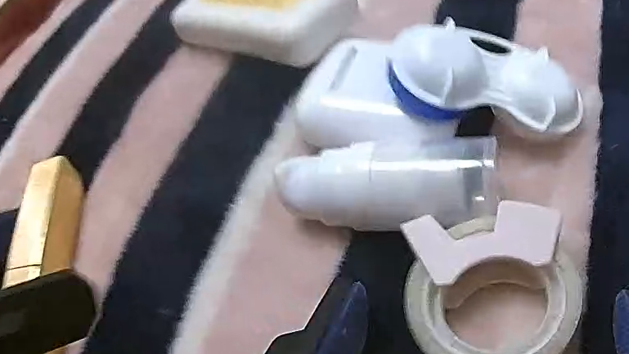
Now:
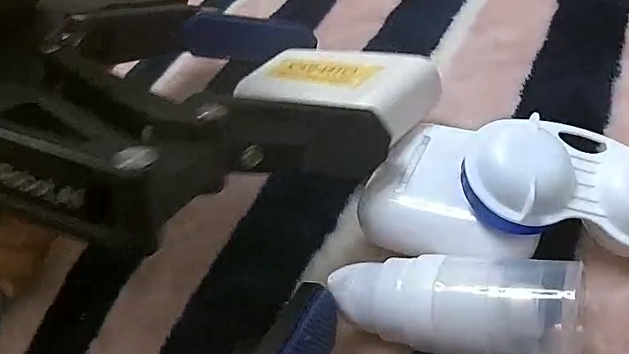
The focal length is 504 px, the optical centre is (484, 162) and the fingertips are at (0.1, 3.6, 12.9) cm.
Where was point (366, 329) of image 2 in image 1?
[308, 216]
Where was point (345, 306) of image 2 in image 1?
[290, 196]
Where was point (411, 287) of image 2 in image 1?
[347, 174]
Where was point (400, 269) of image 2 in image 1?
[335, 159]
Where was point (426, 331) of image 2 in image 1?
[363, 210]
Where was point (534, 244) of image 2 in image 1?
[454, 127]
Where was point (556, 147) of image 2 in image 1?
[469, 47]
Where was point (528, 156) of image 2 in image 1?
[446, 51]
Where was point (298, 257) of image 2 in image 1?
[242, 160]
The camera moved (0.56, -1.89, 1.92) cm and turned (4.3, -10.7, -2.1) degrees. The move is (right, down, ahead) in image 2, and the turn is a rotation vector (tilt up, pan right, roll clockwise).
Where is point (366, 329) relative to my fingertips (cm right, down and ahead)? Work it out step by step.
Same point in image 1: (308, 216)
Lens distortion: too large to triangulate
Depth by eye: about 11.8 cm
Right of the camera: about -3.0 cm
Down from the camera: about 4.2 cm
From the fingertips = (right, down, depth) - fingertips = (-3.0, 4.2, 11.8) - (0.1, 3.6, 12.9) = (-3.1, 0.6, -1.1) cm
Between the fingers? maybe
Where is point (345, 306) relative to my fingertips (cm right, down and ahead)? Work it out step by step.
Same point in image 1: (290, 196)
Lens distortion: too large to triangulate
Depth by eye: about 11.8 cm
Right of the camera: about -3.5 cm
Down from the camera: about 3.6 cm
From the fingertips = (right, down, depth) - fingertips = (-3.5, 3.6, 11.8) - (0.1, 3.6, 12.9) = (-3.6, 0.0, -1.1) cm
Between the fingers? maybe
